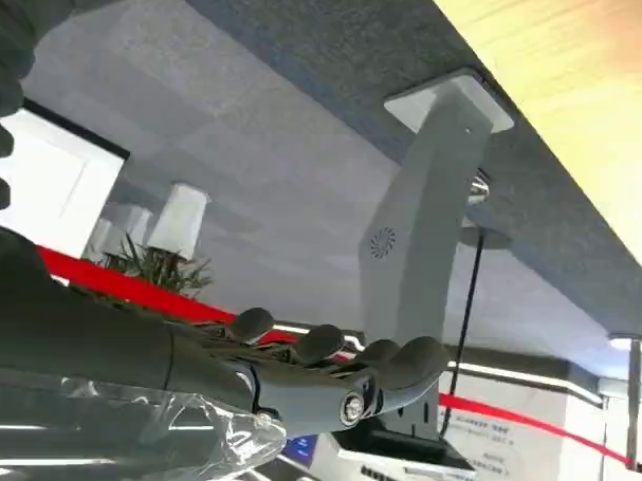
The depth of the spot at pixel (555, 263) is 252.4 cm.
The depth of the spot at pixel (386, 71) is 140.4 cm.
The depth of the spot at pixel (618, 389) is 510.7 cm.
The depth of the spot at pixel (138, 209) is 369.5 cm.
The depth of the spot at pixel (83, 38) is 166.7 cm.
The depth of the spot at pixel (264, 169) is 234.5 cm.
